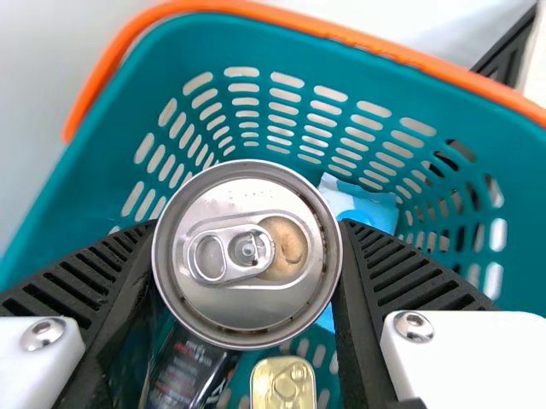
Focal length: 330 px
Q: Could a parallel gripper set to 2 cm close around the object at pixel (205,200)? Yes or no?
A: No.
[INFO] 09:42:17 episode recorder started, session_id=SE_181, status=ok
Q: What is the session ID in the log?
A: SE_181
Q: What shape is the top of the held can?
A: Round
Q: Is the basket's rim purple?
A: No, it's orange
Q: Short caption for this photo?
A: Gripper holding a can above a basket
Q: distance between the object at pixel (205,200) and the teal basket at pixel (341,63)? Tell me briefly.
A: Roughly 15.5 cm.
